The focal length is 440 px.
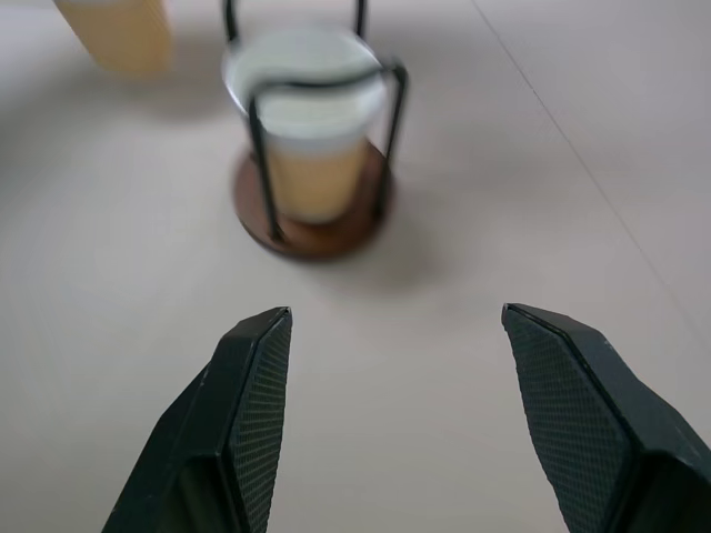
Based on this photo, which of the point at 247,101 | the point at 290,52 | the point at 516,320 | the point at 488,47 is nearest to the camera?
the point at 516,320

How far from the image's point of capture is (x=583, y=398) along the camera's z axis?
0.224ft

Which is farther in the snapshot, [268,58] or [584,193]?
[584,193]

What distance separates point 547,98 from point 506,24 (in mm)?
95

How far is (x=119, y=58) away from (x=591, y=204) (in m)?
0.34

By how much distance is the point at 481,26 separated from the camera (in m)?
0.39

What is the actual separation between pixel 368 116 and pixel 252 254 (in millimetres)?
113

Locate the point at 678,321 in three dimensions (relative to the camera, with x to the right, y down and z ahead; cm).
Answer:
(20.9, 3.5, 27.3)

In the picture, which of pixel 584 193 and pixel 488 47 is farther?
pixel 488 47

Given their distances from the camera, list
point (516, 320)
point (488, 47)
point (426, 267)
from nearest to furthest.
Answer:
point (516, 320) → point (426, 267) → point (488, 47)

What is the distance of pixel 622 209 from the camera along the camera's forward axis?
30.6 centimetres

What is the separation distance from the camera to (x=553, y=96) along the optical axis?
358 mm

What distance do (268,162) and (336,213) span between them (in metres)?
0.07

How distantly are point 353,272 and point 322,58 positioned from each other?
119 mm

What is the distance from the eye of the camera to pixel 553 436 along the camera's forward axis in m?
0.08

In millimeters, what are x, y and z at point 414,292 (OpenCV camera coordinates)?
(40, 16, 260)

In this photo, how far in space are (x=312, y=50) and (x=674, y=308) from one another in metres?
0.27

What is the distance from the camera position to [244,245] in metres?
0.27

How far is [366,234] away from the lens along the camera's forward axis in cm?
26.6

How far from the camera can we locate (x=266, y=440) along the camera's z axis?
7.5 cm

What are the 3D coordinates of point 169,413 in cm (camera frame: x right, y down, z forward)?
(-2.7, 2.3, 6.7)

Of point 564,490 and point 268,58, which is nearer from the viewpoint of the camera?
point 564,490

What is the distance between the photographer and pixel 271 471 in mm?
78
